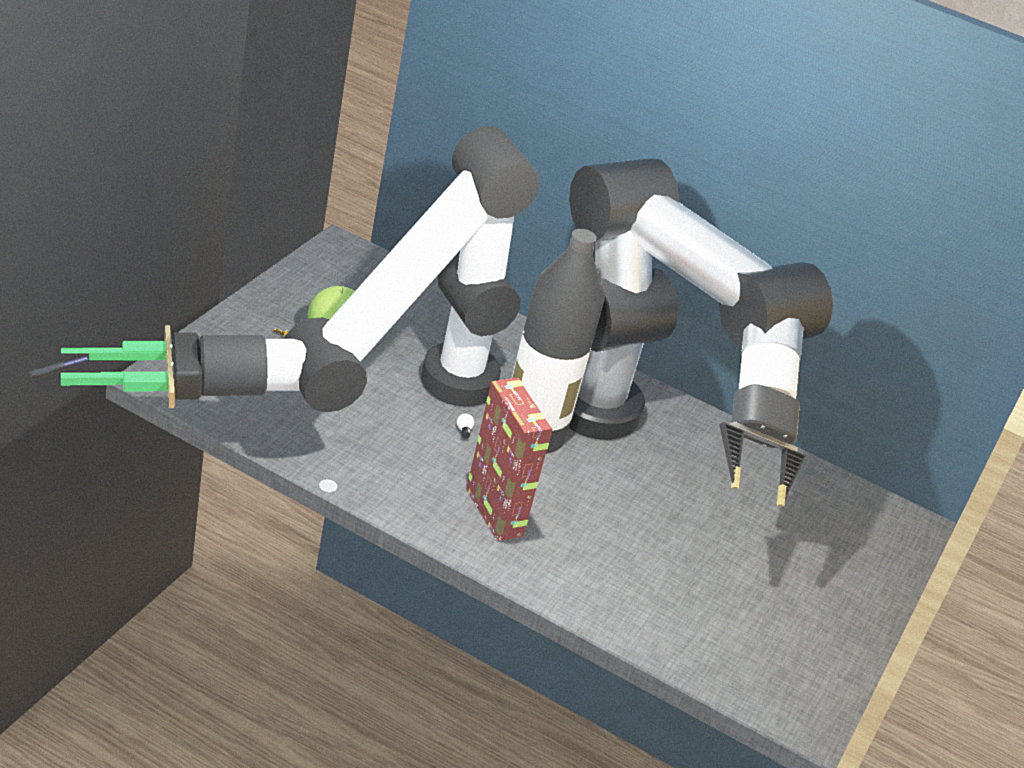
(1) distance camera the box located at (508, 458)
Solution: Its depth is about 1.89 meters.
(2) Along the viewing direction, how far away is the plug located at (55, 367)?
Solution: About 1.86 meters.
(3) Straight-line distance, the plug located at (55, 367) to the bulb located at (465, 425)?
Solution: Roughly 0.52 meters in a straight line.
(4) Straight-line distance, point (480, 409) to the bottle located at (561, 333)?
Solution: Looks like 0.22 meters.
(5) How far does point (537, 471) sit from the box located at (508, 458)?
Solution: I'd say 0.04 meters.
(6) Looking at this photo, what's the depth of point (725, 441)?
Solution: The camera is 1.90 meters from point (725, 441).
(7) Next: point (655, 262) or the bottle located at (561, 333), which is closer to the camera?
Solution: The bottle located at (561, 333), I think.
